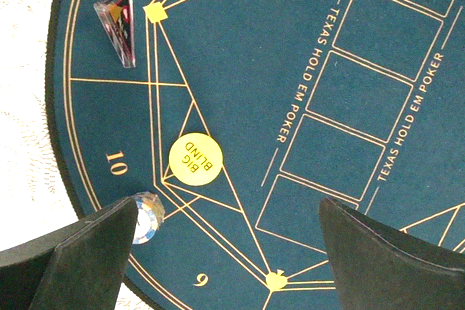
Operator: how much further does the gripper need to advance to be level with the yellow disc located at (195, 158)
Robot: 4.4 in.
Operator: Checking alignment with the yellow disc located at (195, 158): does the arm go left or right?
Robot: Left.
